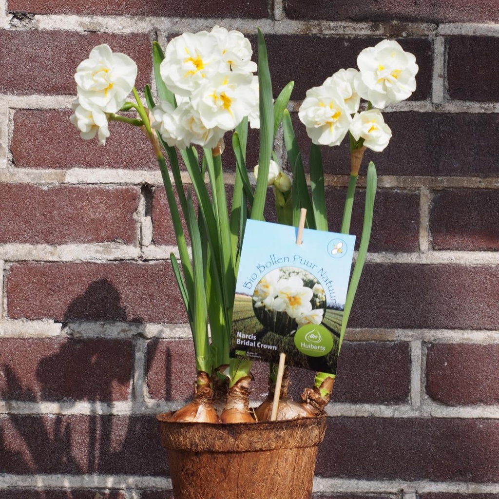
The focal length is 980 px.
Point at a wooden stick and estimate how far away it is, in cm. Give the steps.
Position in the image: (278, 387)
Opposite edges: (272, 420), (283, 353)
Span in the image = sqrt((283 - 272)^2 + (420 - 353)^2) = 68 px
True span: about 5.0 cm
Depth = focal length * true span / span in the image = 980 * 5.0 / 68 = 72.1 cm
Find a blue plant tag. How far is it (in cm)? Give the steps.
Position in the image: (290, 296)
Opposite edges: (286, 362), (296, 229)
Span in the image = sqrt((296 - 286)^2 + (362 - 229)^2) = 133 px
True span: about 9.7 cm
Depth = focal length * true span / span in the image = 980 * 9.7 / 133 = 71.5 cm
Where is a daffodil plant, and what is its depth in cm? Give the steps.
Position in the image: (217, 226)
Opposite edges: (238, 32), (238, 421)
Span in the image = 421 - 32 = 389 px
True span: about 28.5 cm
Depth = focal length * true span / span in the image = 980 * 28.5 / 389 = 71.8 cm
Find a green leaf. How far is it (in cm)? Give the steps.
Position in the image: (263, 130)
Opposite edges: (260, 29), (261, 219)
Span in the image = sqrt((261 - 260)^2 + (219 - 29)^2) = 190 px
True span: about 13.8 cm
Depth = focal length * true span / span in the image = 980 * 13.8 / 190 = 71.2 cm
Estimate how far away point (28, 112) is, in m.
0.913
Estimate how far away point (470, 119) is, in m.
0.920
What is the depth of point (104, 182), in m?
0.914
